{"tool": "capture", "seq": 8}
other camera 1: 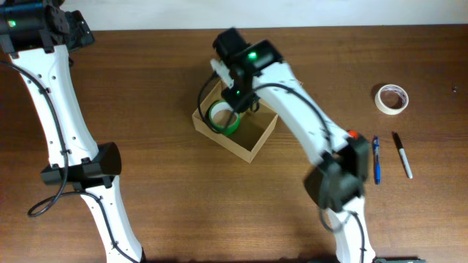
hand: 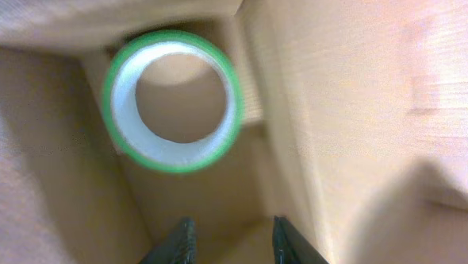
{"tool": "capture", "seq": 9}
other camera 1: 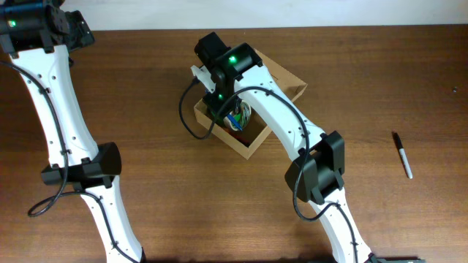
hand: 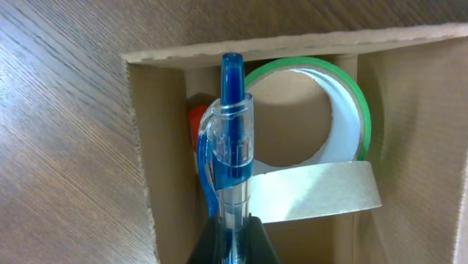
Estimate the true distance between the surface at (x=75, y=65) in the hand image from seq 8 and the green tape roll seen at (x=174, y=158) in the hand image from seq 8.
0.111m
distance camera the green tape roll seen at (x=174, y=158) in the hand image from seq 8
0.199m
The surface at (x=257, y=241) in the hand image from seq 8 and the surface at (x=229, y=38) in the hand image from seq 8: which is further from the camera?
The surface at (x=257, y=241) in the hand image from seq 8
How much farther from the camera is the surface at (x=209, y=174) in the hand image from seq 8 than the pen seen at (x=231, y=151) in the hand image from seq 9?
0.162m
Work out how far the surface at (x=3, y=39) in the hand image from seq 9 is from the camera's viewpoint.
0.195m
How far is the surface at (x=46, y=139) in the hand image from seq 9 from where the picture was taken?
0.211m
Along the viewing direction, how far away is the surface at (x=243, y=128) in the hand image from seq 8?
0.229m
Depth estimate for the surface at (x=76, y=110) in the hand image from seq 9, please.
0.205m
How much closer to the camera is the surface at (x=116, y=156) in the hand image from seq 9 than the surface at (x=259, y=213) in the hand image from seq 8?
0.035m
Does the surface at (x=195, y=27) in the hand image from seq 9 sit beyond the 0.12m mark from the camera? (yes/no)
Yes
